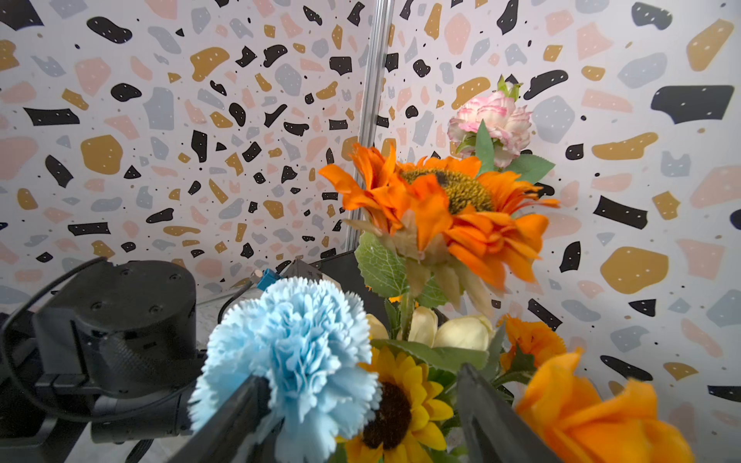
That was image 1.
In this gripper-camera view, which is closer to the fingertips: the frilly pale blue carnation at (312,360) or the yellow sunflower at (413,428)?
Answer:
the frilly pale blue carnation
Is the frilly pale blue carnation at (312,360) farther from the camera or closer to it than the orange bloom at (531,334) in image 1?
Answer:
closer
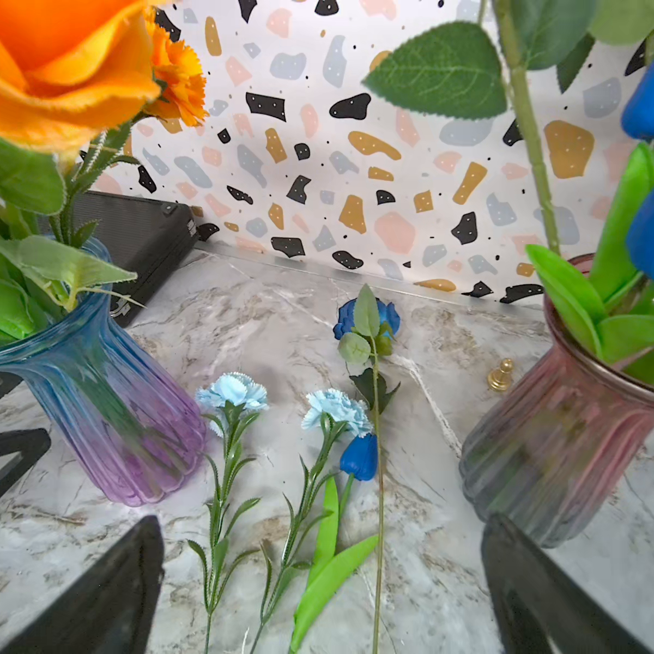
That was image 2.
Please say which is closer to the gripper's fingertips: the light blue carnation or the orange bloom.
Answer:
the orange bloom
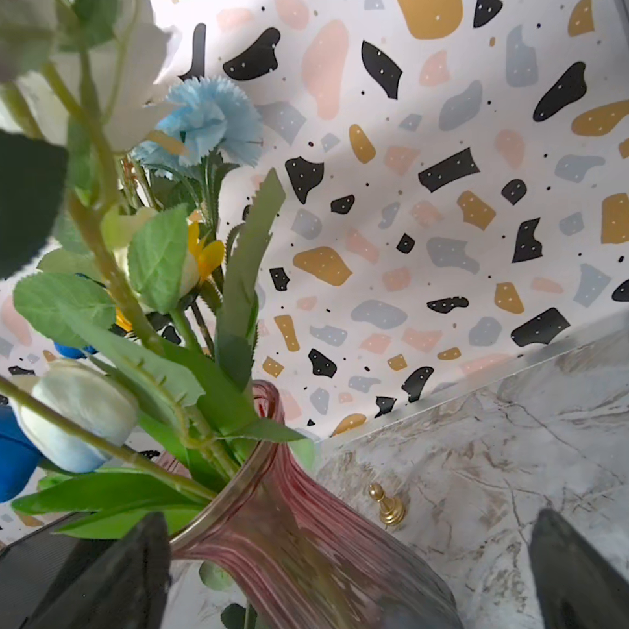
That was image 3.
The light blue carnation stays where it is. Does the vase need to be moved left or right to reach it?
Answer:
left
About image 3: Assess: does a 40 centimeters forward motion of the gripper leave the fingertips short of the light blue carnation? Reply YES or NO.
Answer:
NO
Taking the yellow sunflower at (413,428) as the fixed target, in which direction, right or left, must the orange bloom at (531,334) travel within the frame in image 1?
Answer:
left
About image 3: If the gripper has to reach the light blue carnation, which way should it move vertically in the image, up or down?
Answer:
up
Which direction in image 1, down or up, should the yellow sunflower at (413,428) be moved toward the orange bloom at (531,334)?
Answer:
up
